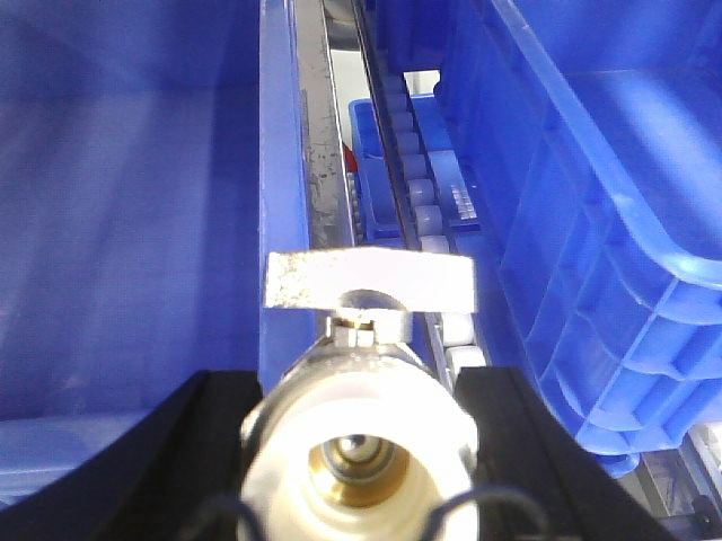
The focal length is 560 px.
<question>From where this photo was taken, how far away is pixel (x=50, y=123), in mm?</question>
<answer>553 millimeters</answer>
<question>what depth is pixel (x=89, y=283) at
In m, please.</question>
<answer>0.423 meters</answer>
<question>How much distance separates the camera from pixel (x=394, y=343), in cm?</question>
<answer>11.4 centimeters</answer>
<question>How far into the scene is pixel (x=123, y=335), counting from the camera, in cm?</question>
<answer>39.6 centimeters</answer>
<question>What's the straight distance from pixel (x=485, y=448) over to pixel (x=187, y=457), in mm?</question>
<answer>46 millimeters</answer>
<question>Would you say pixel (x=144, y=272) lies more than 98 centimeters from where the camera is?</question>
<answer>no</answer>
